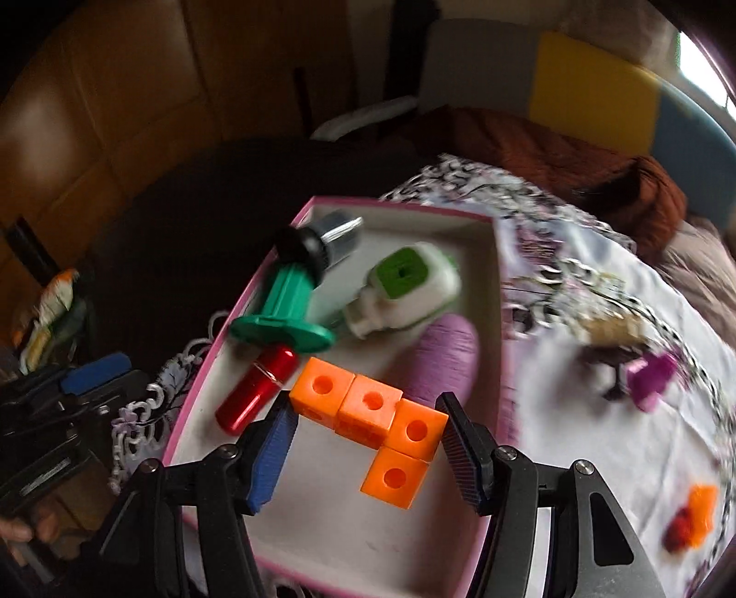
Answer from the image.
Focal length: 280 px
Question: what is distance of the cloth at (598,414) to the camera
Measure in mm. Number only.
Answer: 156

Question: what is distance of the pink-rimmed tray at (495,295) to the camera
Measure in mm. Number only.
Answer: 192

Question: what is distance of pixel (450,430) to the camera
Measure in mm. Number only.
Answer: 98

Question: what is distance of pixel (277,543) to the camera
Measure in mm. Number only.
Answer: 128

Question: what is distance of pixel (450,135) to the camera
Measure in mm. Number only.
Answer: 542

